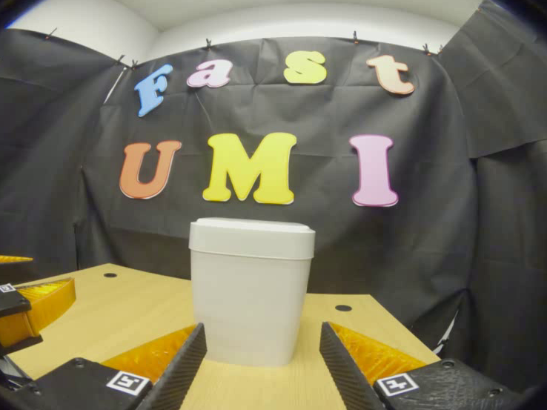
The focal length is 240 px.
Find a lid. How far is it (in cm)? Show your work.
Pixel: (220, 235)
Edges: (190, 234), (313, 242)
Size in pixels = sqrt((313 - 190)^2 + (242 - 234)^2) = 123 px
Physical size: about 19.1 cm
Depth = focal length * physical size / size in pixels = 240 * 19.1 / 123 = 37.3 cm
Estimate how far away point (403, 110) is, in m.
0.730
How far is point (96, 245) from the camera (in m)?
0.945
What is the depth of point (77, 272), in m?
0.704
